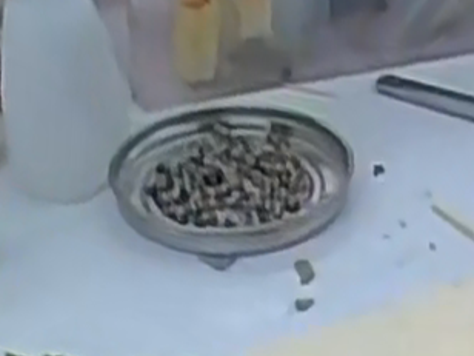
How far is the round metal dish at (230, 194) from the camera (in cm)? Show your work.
Opposite edges: (118, 210), (351, 151)
Actual size ≈ 8.1 cm
Apparent size = √((351 - 118)² + (210 - 151)²) = 240 px
Focal length ≈ 1180 px
Distance = focal length × actual size / apparent size = 1180 × 8.1 / 240 = 39.8 cm
